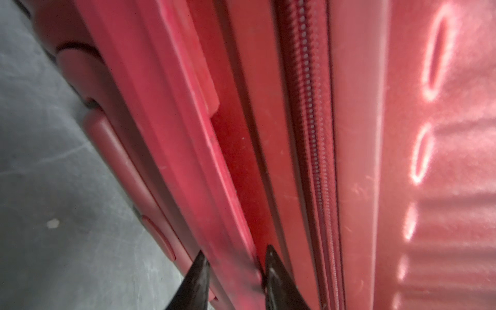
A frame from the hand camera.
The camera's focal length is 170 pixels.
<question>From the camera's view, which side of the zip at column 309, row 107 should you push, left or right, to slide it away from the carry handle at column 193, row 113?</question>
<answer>Left</answer>
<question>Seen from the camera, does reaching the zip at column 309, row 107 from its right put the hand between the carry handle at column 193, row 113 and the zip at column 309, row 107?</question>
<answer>No</answer>
